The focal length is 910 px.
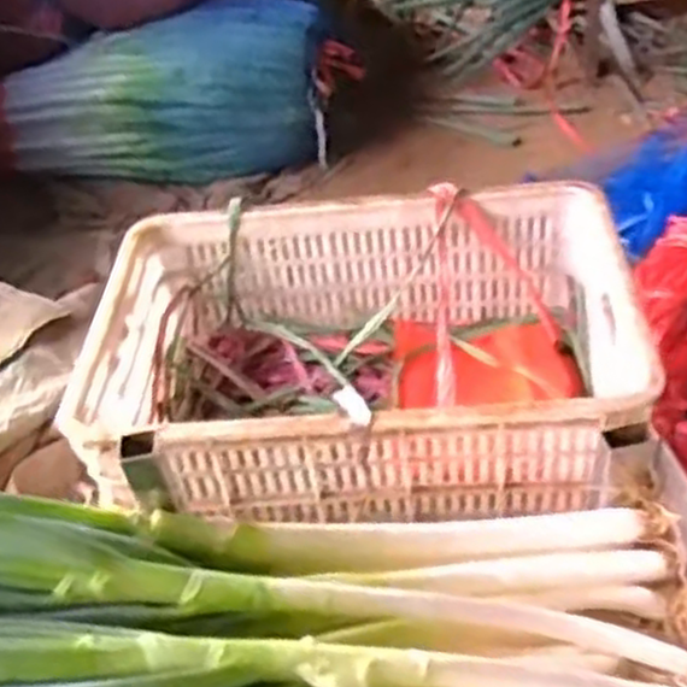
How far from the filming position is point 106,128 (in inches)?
60.76

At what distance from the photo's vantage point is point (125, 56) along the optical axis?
156.0cm

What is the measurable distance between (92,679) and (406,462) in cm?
37.2

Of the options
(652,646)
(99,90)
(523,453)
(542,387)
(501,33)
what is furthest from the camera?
(501,33)

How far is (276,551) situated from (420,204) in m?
0.483

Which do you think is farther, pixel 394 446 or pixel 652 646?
pixel 394 446

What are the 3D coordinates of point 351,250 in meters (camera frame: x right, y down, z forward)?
(0.009, -0.104, 1.032)

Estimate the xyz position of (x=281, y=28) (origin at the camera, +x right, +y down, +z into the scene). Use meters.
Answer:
(-0.097, -0.495, 1.469)

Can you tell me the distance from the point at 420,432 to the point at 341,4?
1.301 metres

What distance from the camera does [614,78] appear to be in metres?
1.730

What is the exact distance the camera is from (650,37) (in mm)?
1825

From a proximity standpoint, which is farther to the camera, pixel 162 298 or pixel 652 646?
pixel 162 298

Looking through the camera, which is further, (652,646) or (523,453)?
(523,453)

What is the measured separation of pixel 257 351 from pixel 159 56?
0.694 m

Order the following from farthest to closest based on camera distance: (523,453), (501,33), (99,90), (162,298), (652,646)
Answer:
1. (501,33)
2. (99,90)
3. (162,298)
4. (523,453)
5. (652,646)

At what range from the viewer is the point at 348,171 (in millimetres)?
1585

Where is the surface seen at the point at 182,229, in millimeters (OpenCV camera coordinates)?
(-179, -126, 1024)

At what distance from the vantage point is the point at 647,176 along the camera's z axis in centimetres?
148.4

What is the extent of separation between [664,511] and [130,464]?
14.92 inches

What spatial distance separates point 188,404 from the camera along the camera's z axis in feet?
3.369

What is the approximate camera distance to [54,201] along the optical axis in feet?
5.196

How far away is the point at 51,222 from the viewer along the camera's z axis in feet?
5.121

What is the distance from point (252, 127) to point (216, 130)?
5.8cm
